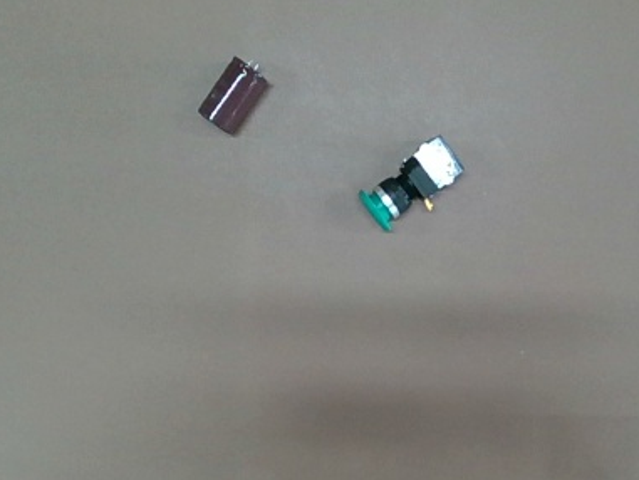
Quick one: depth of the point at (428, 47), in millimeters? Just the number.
510

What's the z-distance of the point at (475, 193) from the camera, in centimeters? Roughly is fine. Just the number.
51

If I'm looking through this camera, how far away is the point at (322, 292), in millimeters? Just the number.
533

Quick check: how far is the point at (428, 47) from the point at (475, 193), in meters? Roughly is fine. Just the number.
0.12

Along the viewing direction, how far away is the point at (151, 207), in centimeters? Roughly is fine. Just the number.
54

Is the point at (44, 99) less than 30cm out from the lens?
nope

